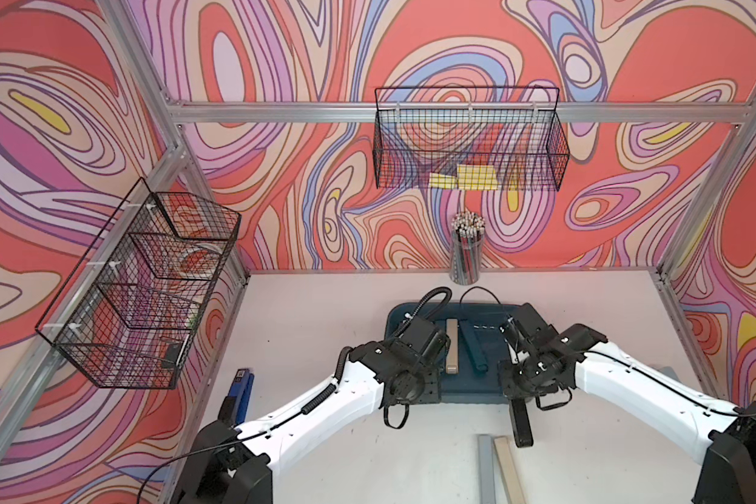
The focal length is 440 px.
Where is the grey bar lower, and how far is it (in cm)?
(486, 444), 87.8 cm
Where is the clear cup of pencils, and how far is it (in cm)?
(467, 245), 109.3 cm
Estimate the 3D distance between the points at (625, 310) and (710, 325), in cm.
19.5
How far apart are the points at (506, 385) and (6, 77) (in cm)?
83.0
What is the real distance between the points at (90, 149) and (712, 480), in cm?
98.9
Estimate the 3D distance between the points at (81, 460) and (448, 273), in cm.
84.9
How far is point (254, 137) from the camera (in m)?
0.97
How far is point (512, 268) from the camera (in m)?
1.26
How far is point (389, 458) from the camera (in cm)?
89.8
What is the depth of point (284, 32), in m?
0.82
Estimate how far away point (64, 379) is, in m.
0.67
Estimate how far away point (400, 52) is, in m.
0.85
